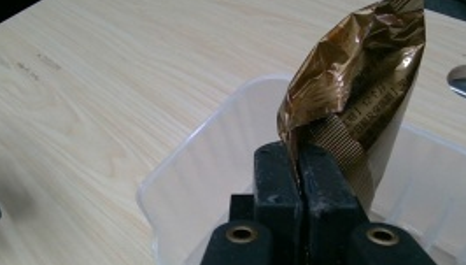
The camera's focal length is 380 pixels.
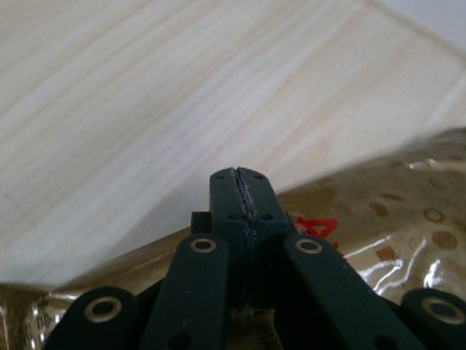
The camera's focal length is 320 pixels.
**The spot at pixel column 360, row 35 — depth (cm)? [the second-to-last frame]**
9.7 cm

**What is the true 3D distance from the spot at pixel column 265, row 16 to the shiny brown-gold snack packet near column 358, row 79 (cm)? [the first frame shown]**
37.7 cm

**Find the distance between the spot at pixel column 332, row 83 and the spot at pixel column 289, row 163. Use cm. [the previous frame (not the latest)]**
2.4 cm

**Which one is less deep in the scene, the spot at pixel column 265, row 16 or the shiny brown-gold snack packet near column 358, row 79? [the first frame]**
the shiny brown-gold snack packet near column 358, row 79

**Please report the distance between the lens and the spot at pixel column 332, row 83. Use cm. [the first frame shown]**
9.8 cm

